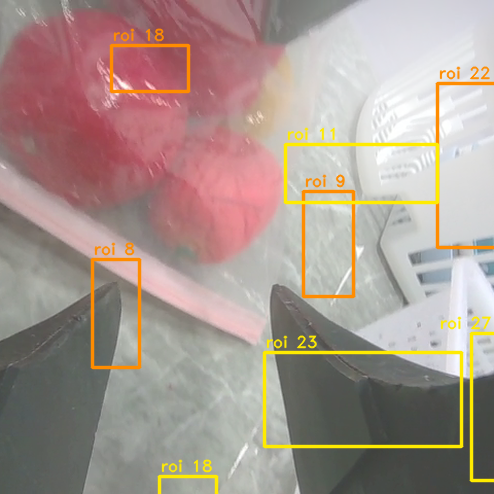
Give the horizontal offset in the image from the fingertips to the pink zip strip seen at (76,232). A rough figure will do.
5 centimeters to the left
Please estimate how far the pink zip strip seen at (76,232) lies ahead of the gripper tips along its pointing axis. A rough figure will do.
4 centimeters
